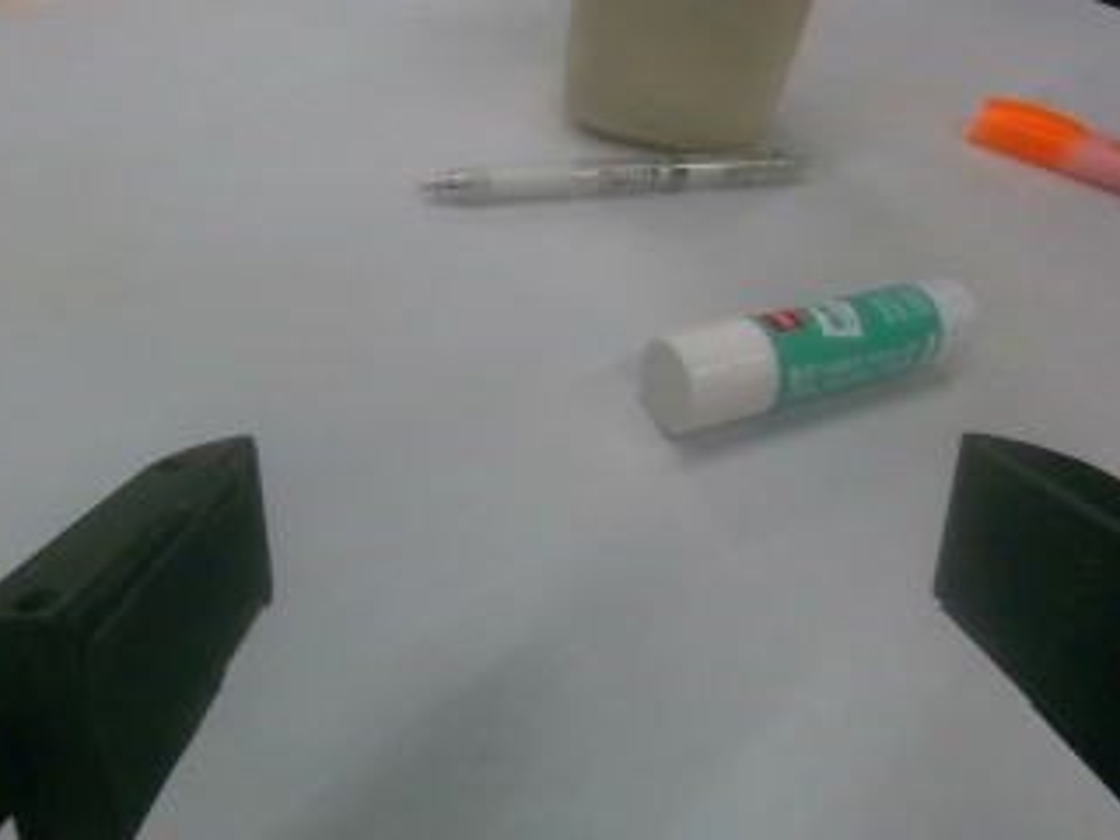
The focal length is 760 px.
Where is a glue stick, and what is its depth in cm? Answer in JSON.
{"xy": [736, 369], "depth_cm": 18.7}
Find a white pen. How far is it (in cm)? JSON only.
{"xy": [617, 176], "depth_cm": 26.9}
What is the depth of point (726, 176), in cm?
28.2
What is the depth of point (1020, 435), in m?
0.214
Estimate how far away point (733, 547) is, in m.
0.179
